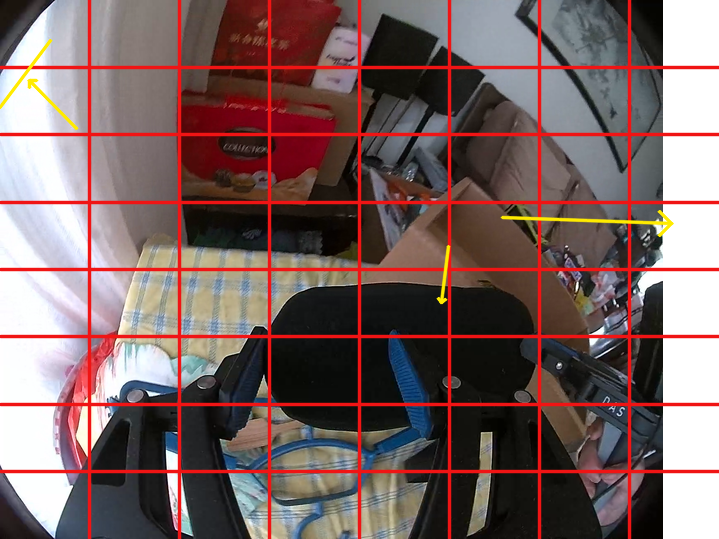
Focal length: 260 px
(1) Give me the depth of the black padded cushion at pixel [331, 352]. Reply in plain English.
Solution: It's 113mm away.
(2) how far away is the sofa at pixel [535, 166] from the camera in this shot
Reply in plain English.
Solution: Close to 688mm.
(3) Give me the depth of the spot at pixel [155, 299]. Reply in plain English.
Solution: That's 218mm.
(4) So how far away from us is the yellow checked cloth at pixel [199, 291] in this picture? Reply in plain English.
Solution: The depth is 240mm.
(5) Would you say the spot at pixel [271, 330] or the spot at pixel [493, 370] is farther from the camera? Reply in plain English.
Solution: The spot at pixel [493, 370], by depth.
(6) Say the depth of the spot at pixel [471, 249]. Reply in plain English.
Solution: 409mm from the camera.
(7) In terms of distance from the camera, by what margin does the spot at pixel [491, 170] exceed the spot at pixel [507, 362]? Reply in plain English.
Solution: The gap is 643mm.
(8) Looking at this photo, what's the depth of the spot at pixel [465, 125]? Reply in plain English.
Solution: The spot at pixel [465, 125] sits about 822mm away.
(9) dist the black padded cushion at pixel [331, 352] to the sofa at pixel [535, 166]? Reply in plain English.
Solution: About 1067mm, straight-line.
